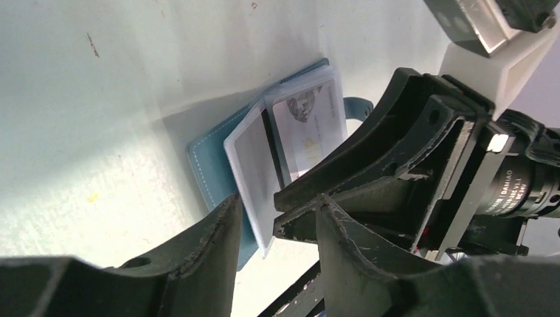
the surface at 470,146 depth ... 0.149 m.
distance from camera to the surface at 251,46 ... 0.215 m.
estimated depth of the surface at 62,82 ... 0.142 m.
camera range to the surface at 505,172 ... 0.168 m.
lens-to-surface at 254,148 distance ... 0.213 m.
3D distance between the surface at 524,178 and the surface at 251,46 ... 0.181 m.
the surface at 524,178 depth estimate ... 0.170 m.
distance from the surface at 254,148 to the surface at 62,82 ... 0.111 m.
